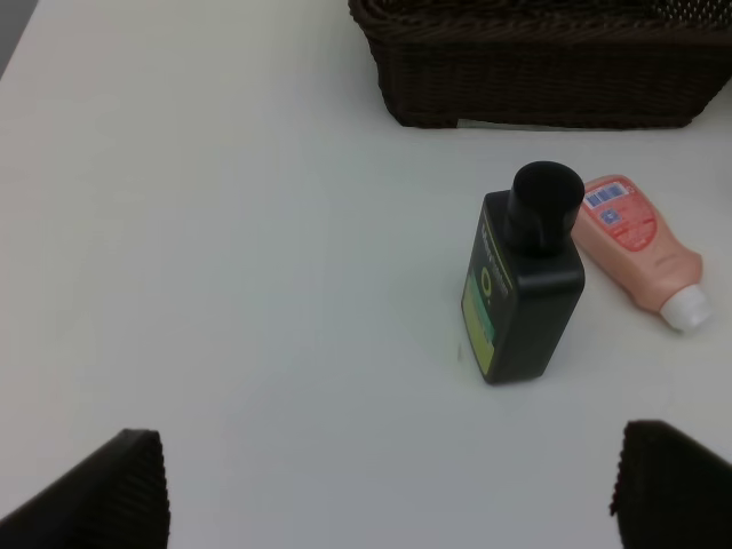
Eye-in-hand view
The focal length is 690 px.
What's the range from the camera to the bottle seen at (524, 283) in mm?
Its depth is about 328 millimetres.
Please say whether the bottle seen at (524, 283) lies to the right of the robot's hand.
Yes
